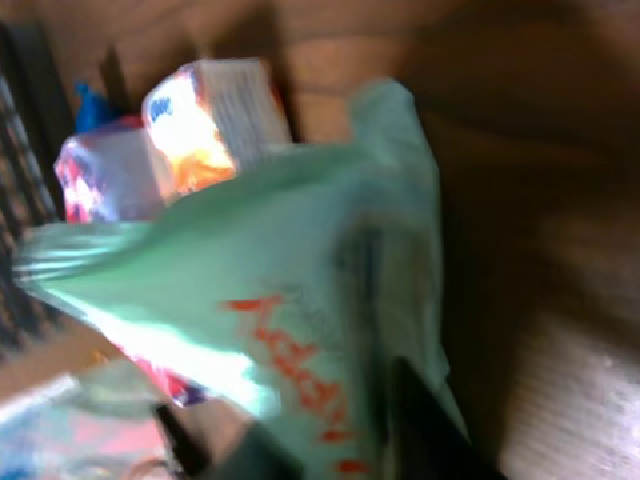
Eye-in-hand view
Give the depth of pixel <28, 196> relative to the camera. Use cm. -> 45.4
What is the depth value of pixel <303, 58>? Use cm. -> 11.4
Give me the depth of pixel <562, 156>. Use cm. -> 6.8
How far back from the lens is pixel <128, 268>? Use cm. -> 7.5
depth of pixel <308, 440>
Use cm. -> 6.7
